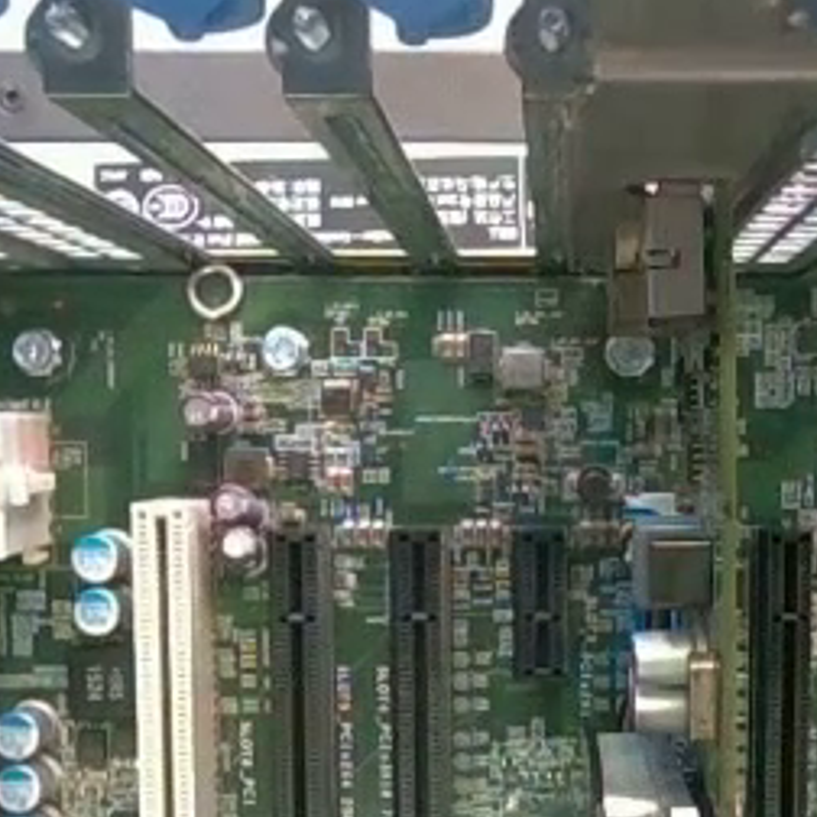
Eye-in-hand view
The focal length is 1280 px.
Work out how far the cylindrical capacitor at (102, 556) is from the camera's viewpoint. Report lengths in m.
I'd estimate 0.211 m.

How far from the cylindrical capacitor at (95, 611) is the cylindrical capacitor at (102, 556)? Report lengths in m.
0.009 m or so.

